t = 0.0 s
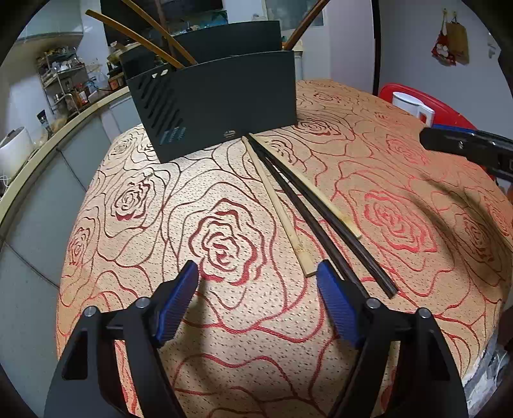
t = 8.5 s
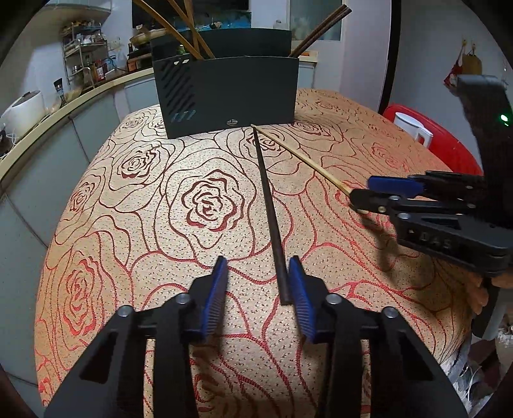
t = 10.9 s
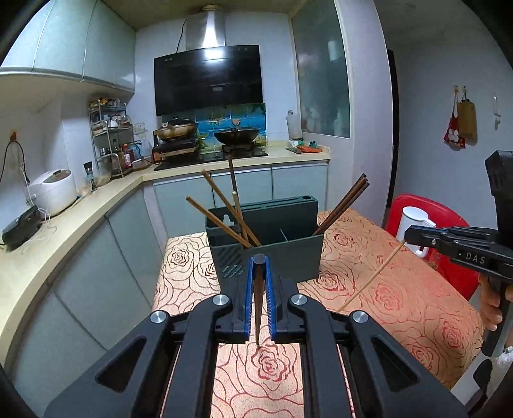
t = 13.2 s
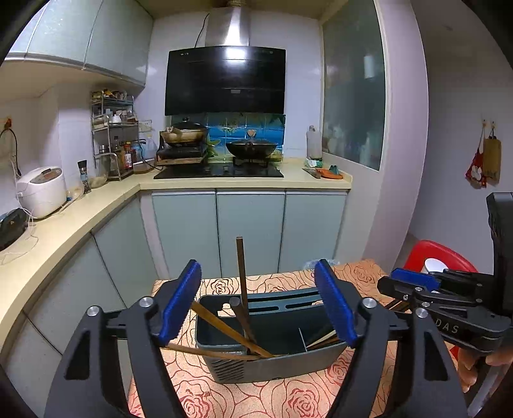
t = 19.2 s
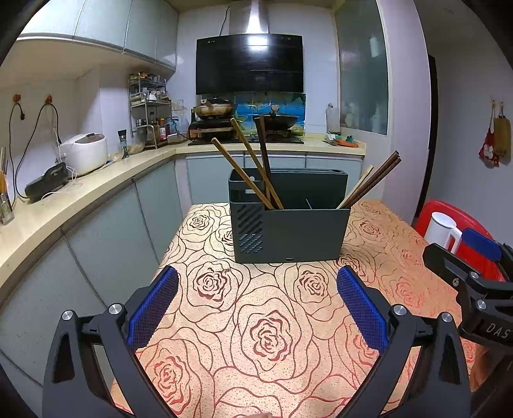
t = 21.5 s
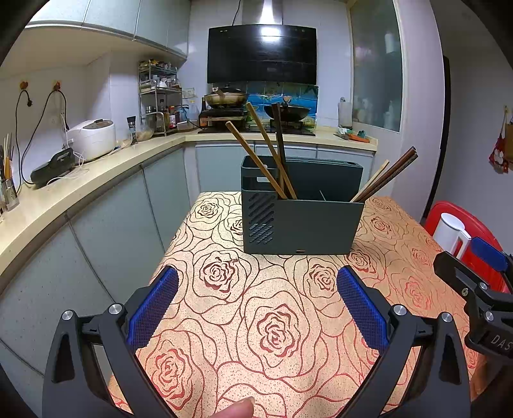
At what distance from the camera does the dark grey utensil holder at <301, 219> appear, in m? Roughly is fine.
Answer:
0.32 meters
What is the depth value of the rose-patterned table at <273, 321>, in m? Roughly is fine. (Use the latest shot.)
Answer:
0.24 meters
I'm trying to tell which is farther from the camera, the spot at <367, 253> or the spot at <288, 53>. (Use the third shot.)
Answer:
the spot at <288, 53>
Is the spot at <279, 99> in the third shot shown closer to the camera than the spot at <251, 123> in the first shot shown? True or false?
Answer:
false
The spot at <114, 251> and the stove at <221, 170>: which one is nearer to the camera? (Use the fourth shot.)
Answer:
the spot at <114, 251>
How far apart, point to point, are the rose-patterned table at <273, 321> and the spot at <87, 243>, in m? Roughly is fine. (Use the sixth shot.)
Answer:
0.59 meters
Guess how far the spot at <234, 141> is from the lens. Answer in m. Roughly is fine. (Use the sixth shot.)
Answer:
1.09 meters
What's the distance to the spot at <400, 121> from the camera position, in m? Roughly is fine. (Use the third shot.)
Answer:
1.68 meters
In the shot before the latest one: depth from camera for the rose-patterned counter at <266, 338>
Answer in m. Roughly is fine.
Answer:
0.23 meters
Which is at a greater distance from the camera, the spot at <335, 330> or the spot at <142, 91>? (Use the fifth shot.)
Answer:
the spot at <142, 91>
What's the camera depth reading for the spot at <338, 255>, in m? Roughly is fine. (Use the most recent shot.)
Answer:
0.35 meters
